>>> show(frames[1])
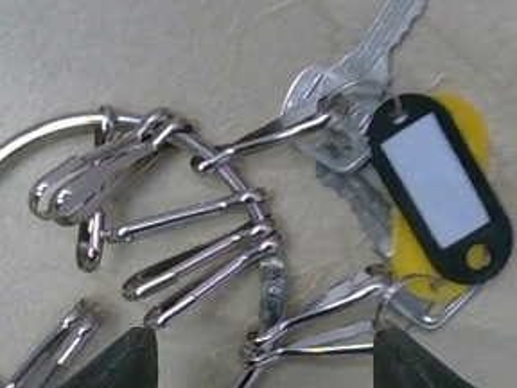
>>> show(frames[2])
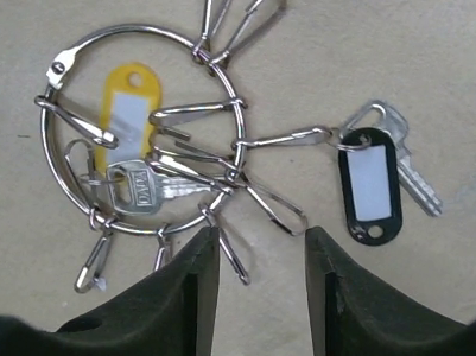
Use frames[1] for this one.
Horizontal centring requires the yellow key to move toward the left.
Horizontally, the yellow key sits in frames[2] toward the left.
